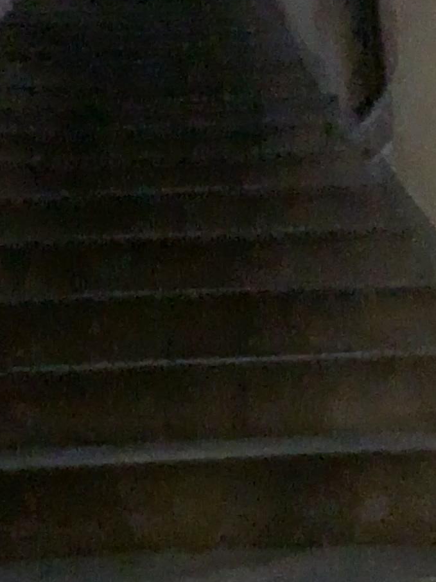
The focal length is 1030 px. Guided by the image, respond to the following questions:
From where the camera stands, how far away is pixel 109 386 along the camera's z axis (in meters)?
2.35

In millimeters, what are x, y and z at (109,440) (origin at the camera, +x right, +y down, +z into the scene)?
(-226, 309, 2170)

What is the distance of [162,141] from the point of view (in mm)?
3908

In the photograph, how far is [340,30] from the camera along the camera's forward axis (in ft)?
13.9

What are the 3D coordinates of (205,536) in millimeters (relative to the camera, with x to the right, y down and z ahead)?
(-23, 444, 1909)

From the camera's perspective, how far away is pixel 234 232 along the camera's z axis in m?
3.14

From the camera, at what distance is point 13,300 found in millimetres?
2695

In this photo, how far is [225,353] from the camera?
2.49 meters

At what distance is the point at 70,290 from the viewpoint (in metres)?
2.76

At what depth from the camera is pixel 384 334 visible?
101 inches

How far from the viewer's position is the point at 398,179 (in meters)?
3.13
